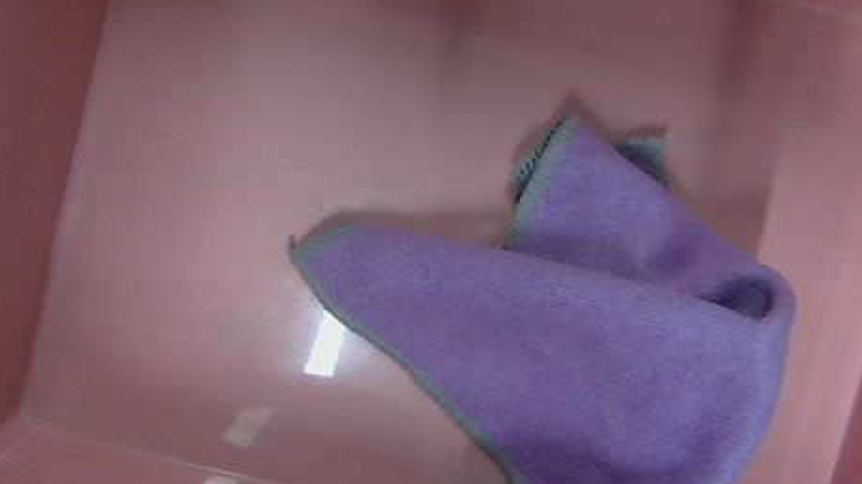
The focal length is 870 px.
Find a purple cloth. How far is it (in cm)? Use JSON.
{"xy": [605, 352], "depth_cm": 28.0}
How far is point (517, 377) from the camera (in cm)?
30.6
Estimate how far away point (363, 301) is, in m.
0.304
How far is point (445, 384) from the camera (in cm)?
31.6
